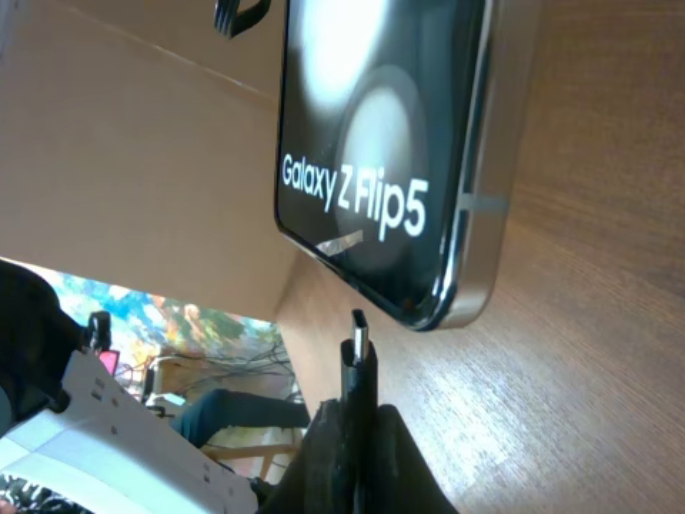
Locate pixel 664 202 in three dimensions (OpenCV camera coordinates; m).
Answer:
(0.206, -0.035, 0.283)

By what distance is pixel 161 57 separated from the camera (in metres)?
0.730

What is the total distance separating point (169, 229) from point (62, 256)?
17.2 centimetres

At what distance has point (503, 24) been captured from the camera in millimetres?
46

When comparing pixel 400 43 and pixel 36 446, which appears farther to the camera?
pixel 36 446

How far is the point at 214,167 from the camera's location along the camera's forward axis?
810 mm

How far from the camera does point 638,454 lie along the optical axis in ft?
0.851

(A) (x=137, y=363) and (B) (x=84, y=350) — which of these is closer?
(B) (x=84, y=350)

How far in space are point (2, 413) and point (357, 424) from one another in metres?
0.217

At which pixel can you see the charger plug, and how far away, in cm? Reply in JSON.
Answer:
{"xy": [360, 350], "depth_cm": 8.8}

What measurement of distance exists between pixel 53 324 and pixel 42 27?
601 millimetres

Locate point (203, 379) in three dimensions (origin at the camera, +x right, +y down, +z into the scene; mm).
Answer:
(-704, 622, 2398)

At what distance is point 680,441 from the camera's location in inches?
9.53

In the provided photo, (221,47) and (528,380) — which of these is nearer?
(528,380)

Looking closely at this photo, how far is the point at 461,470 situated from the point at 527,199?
0.237 m

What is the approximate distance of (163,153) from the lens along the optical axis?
0.779 m

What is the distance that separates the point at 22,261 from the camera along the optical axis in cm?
77.5

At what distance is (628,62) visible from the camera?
13.14 inches
